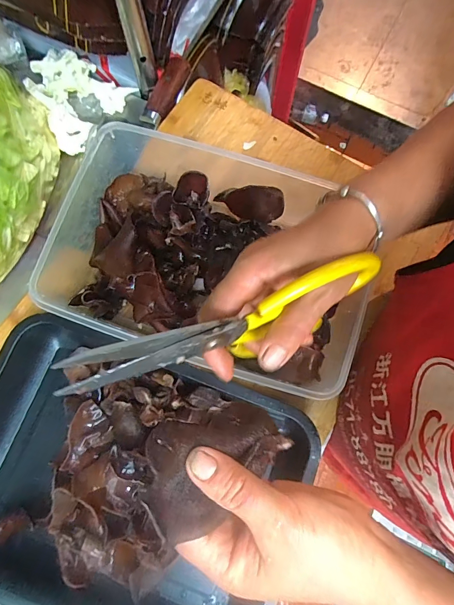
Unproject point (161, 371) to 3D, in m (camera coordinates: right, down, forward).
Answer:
(-0.071, 0.074, 0.365)

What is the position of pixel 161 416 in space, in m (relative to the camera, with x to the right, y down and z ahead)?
(-0.070, 0.122, 0.364)

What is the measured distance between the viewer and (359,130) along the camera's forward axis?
51.35 inches

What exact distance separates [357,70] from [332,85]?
11.1cm

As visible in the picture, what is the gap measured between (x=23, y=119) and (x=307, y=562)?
1.715 feet

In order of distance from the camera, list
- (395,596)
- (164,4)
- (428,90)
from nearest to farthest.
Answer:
1. (395,596)
2. (164,4)
3. (428,90)

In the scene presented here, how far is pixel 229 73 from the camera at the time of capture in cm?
78.6

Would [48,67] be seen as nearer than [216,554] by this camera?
No

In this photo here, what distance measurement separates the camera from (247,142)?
0.468 meters

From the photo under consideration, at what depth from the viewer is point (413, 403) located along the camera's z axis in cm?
24.0

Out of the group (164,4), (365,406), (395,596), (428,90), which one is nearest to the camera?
(395,596)

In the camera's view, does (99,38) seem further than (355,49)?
No

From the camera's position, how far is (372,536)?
189mm

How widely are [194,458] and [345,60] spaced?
5.085 feet

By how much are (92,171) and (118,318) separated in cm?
19.2

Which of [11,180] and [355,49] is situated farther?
[355,49]

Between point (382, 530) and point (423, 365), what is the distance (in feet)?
0.355

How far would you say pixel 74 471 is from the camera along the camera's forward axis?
352 mm

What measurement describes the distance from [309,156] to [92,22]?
32.1cm

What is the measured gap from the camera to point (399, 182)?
268 mm

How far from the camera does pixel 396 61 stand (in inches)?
49.85

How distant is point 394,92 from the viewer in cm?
126.3

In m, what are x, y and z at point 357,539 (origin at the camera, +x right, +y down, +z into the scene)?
(0.069, 0.124, 0.179)
